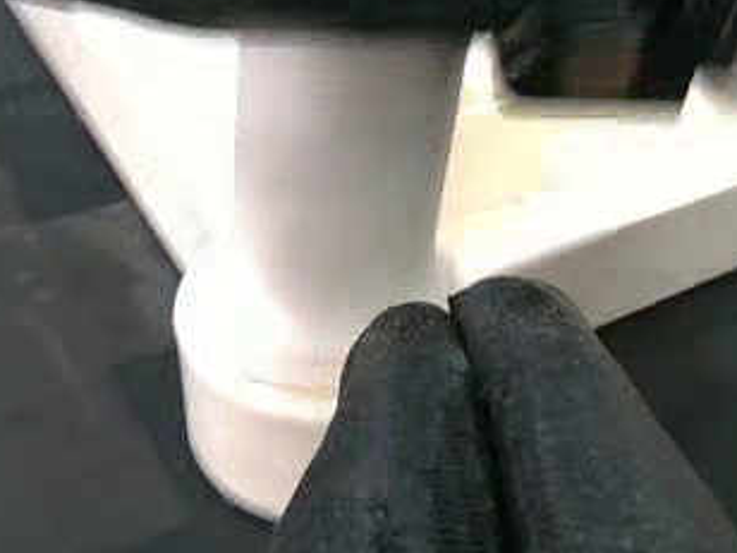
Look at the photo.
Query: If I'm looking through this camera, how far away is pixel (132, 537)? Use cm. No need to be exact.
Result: 17
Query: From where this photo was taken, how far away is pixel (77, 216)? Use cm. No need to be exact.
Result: 23
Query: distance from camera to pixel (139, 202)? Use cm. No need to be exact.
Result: 24
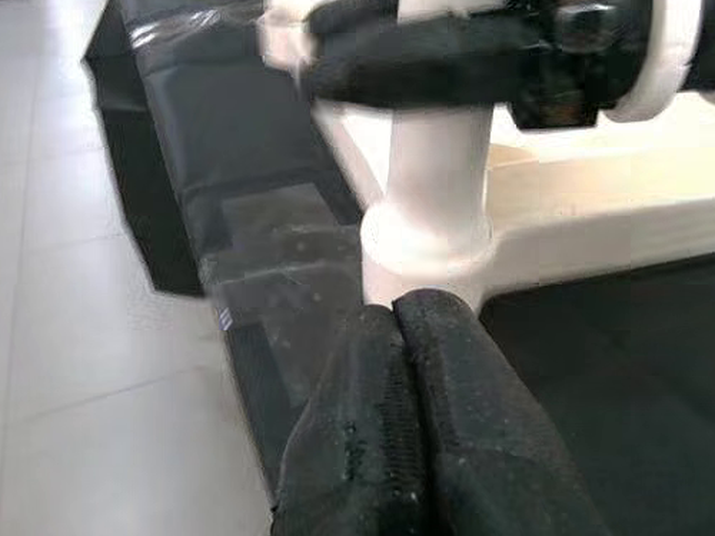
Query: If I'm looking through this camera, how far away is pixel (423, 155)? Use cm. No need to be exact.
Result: 18
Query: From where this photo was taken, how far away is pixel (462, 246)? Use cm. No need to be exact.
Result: 20
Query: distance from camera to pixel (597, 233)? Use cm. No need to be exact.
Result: 22
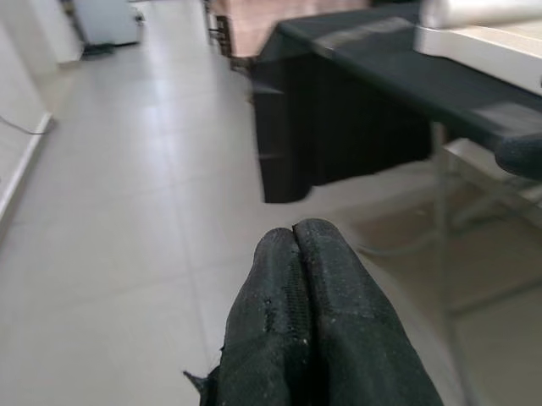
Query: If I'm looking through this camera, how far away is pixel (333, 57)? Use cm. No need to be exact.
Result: 51
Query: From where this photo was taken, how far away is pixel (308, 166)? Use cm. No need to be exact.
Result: 92
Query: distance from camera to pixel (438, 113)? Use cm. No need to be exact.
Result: 35
